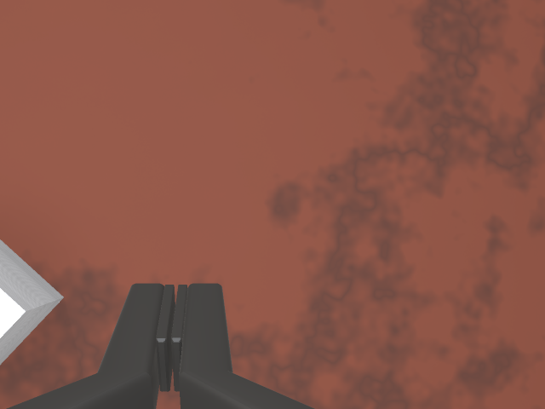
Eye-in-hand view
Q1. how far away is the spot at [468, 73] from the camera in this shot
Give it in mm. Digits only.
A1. 272

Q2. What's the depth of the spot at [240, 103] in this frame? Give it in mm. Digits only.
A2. 251

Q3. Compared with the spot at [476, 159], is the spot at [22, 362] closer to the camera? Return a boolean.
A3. true

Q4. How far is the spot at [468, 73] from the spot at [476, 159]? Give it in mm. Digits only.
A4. 45

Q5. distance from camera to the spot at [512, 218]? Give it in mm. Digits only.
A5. 268

